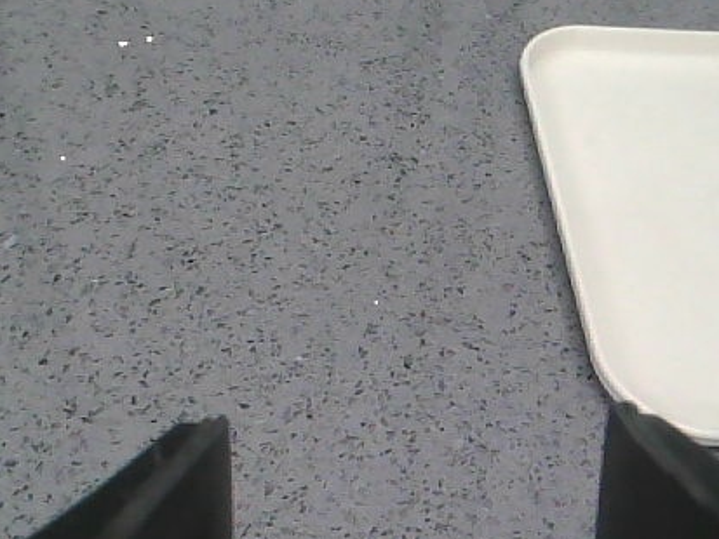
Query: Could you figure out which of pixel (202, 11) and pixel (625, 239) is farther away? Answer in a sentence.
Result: Pixel (202, 11) is farther.
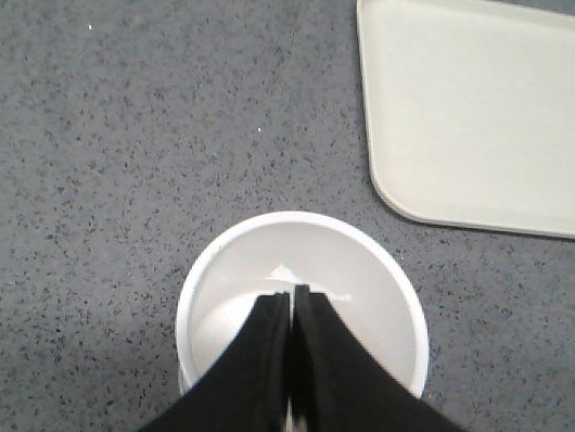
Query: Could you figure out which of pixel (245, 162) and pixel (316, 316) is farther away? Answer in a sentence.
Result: Pixel (245, 162) is farther.
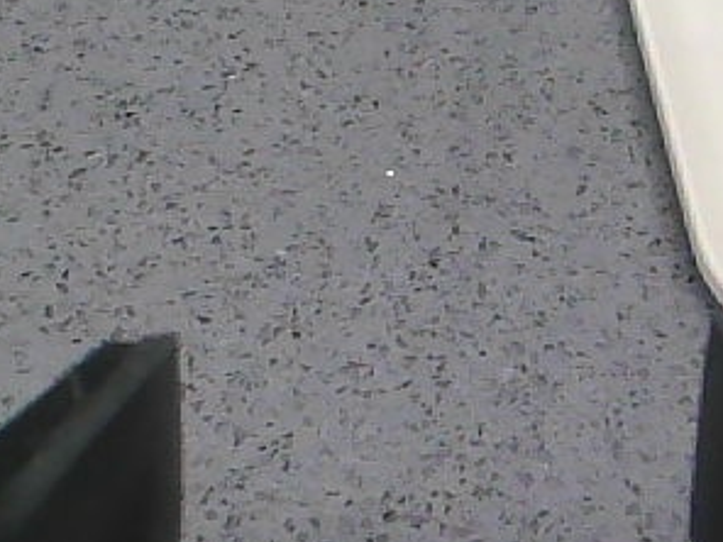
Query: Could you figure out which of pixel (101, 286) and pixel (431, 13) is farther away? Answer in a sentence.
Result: Pixel (431, 13) is farther.
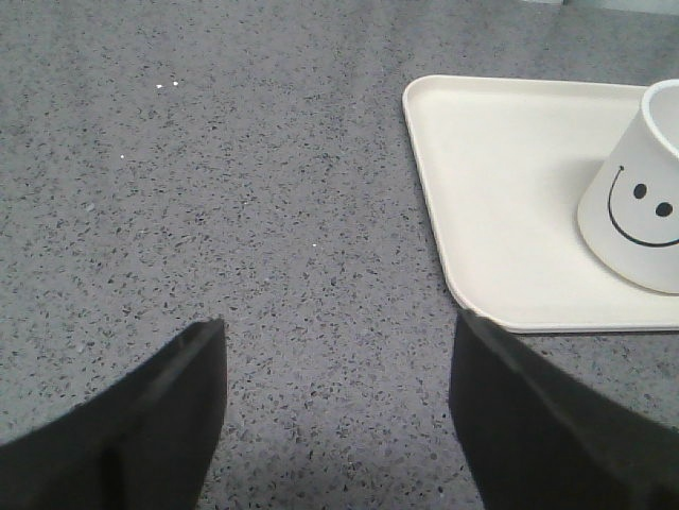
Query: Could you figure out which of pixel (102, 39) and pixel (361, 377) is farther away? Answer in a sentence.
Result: Pixel (102, 39) is farther.
